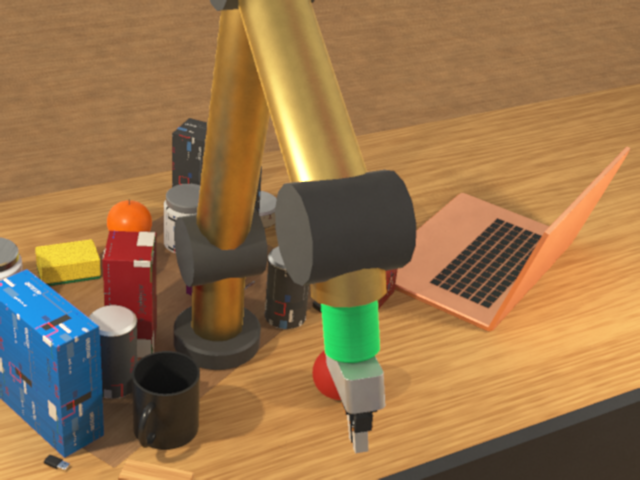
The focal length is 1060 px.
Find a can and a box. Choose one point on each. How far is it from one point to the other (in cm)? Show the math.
Can: pixel (116, 349), depth ≈ 144.6 cm
Box: pixel (133, 281), depth ≈ 149.7 cm
Offset across the image ≈ 9.2 cm
Depth offset = 149.7 - 144.6 = 5.1 cm
Total distance = √(offset across the image² + depth offset²) = √(9.2² + 5.1²) = 10.5 cm
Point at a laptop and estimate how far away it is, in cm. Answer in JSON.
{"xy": [490, 254], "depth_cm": 186.3}
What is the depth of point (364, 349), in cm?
106.4
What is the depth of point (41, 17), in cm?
410.5
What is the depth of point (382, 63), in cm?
400.6
